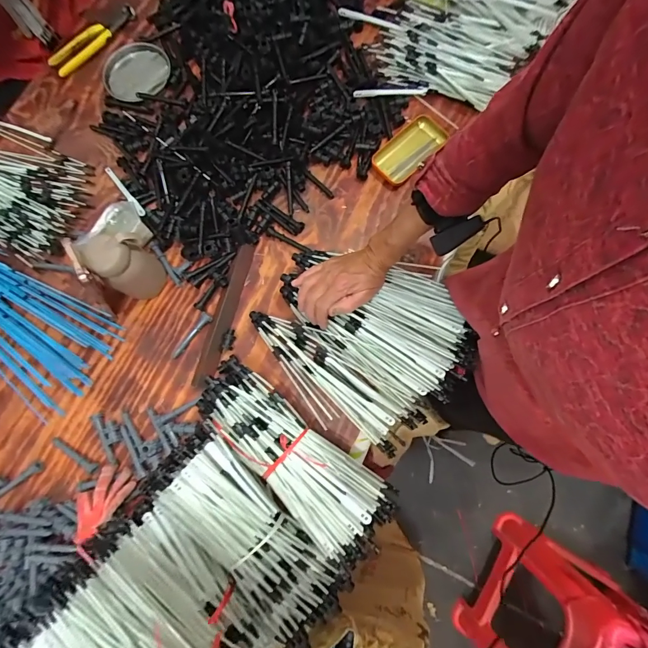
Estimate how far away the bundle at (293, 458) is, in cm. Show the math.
Opposite edges: (206, 386), (370, 525)
Real size ~ 32.1 cm
Apparent size = sqrt((370 - 206)**2 + (525 - 386)**2) = 215 px
Focal length ~ 370 px
Depth = focal length * real size / apparent size = 370 * 32.1 / 215 = 55.2 cm
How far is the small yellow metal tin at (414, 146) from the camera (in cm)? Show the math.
Opposite edges: (381, 175), (437, 123)
Real size ~ 14.6 cm
Apparent size = sqrt((437 - 381)**2 + (175 - 123)**2) = 76 px
Depth = focal length * real size / apparent size = 370 * 14.6 / 76 = 71.1 cm
